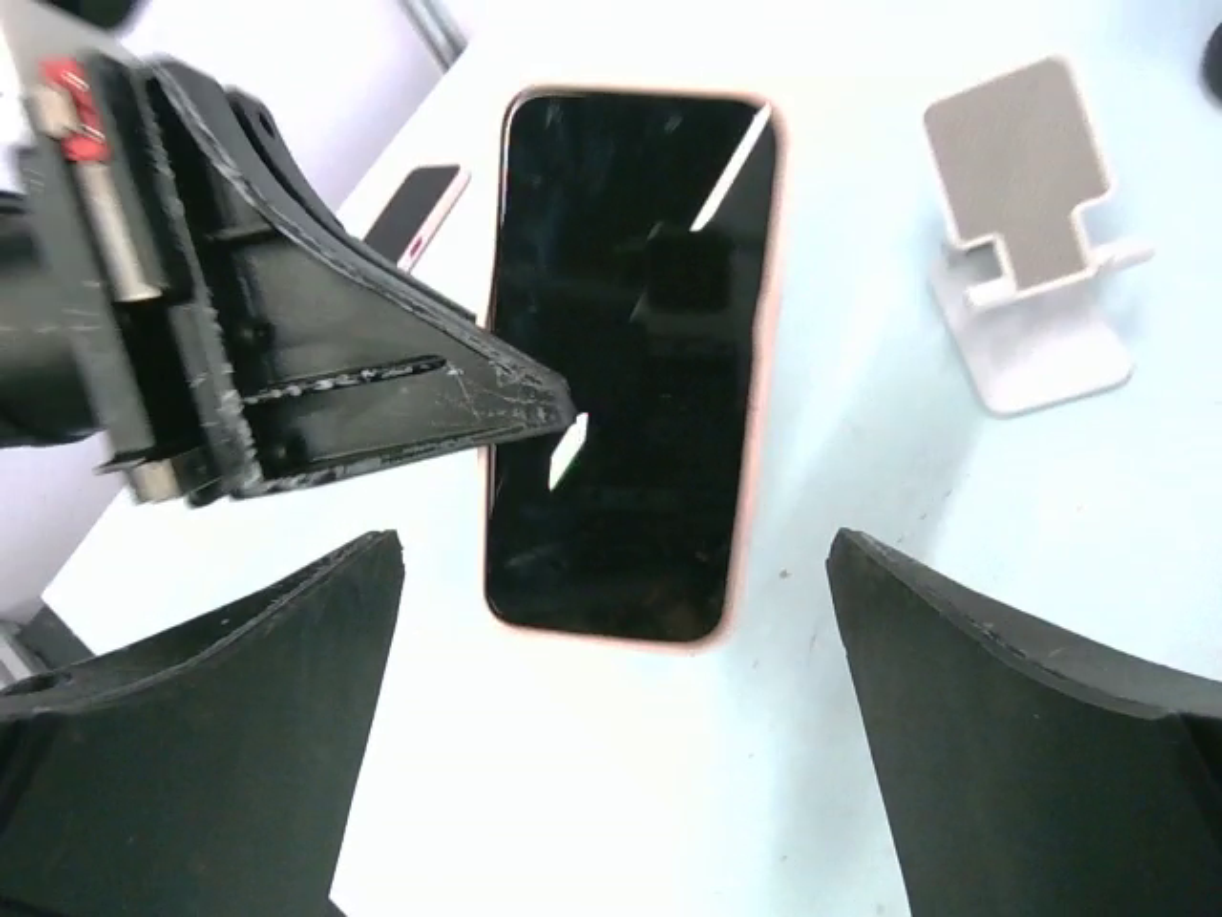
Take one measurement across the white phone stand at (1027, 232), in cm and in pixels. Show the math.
Physical size ≈ 15.1 cm
Edges: (970, 88), (1092, 393)
Size in pixels = sqrt((1092 - 970)^2 + (393 - 88)^2) = 328 px
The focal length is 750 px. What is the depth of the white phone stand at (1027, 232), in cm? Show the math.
Depth = focal length * physical size / size in pixels = 750 * 15.1 / 328 = 34.5 cm
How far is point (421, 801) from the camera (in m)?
0.388
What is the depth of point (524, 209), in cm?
19.1
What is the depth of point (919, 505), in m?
0.358
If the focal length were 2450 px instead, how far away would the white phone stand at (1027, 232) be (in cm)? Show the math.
Depth = focal length * physical size / size in pixels = 2450 * 15.1 / 328 = 112.8 cm
